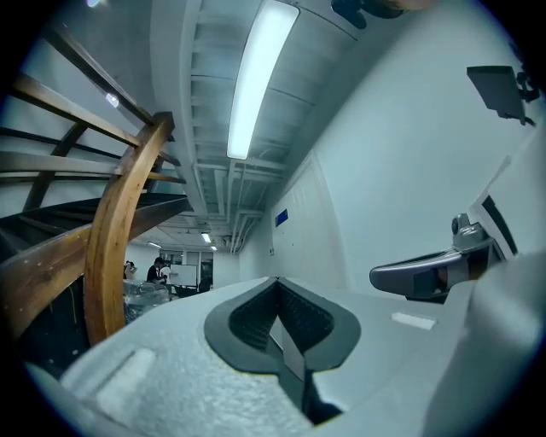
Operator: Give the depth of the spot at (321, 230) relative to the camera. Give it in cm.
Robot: About 84 cm.
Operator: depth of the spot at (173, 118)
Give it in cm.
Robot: Maybe 71 cm.
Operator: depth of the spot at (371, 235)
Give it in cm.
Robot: Close to 51 cm.
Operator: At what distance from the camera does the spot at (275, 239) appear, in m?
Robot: Approximately 1.52 m.
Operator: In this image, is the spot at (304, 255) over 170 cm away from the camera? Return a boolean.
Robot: false
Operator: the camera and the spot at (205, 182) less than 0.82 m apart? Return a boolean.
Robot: false
